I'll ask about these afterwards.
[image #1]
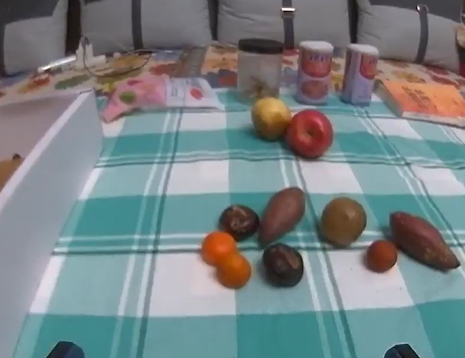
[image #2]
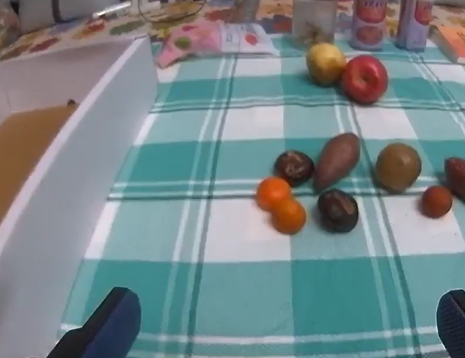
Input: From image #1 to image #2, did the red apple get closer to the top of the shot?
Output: Yes.
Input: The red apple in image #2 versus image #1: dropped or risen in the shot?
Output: Risen.
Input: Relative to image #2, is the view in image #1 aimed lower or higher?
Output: Higher.
